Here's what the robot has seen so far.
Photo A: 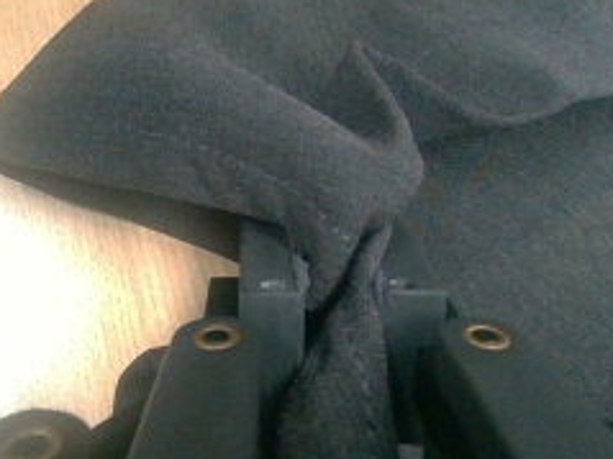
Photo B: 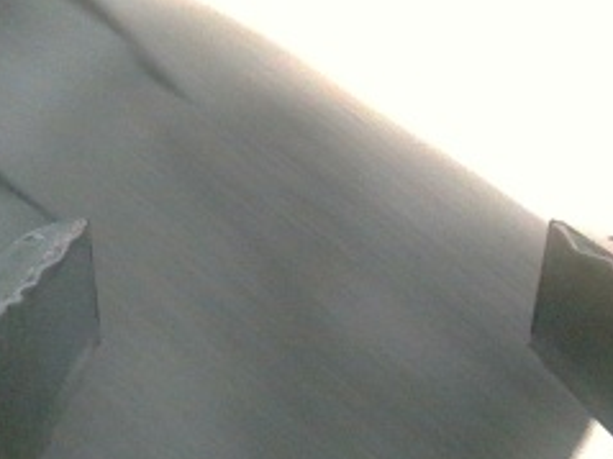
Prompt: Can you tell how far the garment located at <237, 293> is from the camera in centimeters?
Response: 16.8

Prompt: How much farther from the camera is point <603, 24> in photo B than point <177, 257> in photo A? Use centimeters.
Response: 11.9

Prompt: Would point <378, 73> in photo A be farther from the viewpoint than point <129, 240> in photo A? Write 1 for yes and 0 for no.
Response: 1

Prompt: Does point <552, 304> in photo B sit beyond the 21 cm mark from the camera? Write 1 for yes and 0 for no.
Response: 0

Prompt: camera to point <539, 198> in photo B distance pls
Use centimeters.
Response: 18.7

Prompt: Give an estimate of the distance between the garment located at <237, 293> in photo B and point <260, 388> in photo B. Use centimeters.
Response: 2.9

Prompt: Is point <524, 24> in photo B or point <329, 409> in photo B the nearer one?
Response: point <329, 409> in photo B

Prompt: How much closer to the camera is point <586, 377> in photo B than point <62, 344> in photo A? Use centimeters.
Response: 2.5

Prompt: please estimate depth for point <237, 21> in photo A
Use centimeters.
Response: 12.1

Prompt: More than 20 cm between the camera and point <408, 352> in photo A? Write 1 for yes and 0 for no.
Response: 0

